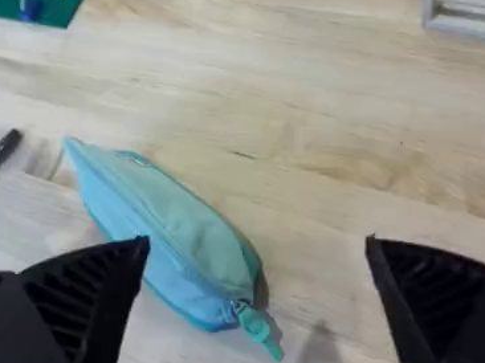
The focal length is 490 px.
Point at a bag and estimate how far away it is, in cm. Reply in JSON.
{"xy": [171, 241], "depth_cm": 36.9}
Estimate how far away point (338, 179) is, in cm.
44.8
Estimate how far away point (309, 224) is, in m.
0.44
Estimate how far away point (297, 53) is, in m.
0.51
